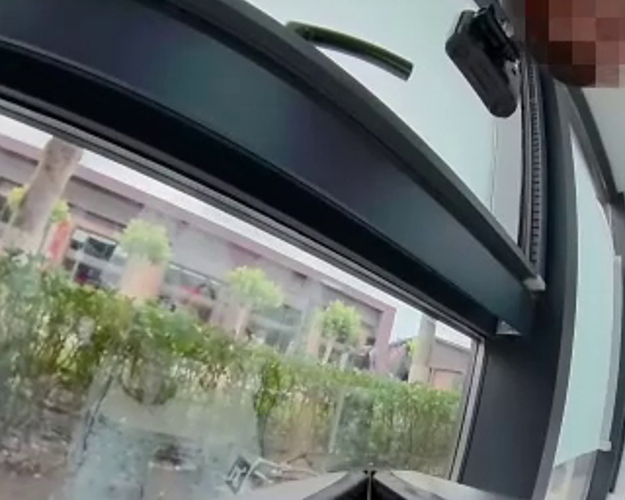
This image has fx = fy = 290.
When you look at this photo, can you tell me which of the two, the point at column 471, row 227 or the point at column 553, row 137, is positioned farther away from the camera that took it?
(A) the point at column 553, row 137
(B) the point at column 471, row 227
A
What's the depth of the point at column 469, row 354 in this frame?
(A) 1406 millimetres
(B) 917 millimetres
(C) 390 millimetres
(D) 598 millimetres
C
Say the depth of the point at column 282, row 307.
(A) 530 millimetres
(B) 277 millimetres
B
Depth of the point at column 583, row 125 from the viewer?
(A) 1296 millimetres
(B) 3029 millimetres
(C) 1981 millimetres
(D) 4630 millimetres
A
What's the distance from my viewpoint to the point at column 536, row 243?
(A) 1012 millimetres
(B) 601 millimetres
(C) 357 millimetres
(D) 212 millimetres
C
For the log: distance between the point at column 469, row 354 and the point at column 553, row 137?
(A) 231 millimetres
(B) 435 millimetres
B
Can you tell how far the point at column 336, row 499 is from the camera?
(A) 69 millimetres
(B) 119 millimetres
A
